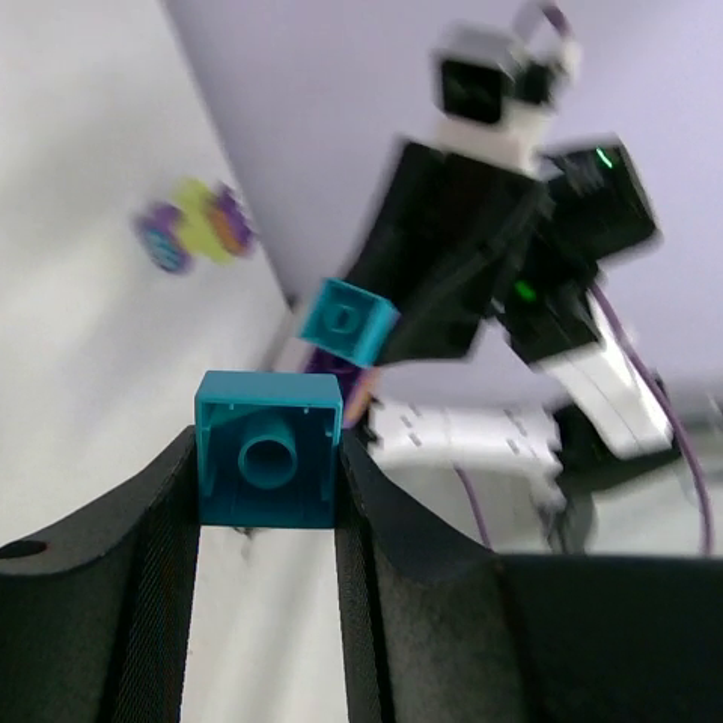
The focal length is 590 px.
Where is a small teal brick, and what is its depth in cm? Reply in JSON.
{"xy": [267, 428], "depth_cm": 12.1}
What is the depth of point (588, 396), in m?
0.516
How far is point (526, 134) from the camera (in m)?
0.305
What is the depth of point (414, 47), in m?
0.667
